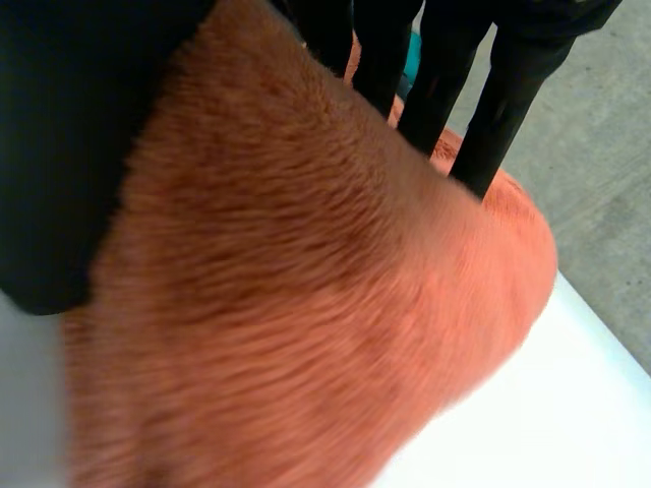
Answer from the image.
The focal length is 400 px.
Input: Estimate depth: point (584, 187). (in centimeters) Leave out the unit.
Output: 56.7
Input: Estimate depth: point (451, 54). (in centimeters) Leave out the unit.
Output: 11.2
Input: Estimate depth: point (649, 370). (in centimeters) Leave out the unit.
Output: 50.0
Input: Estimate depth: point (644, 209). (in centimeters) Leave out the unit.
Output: 52.0
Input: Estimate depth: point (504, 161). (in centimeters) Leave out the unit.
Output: 64.8
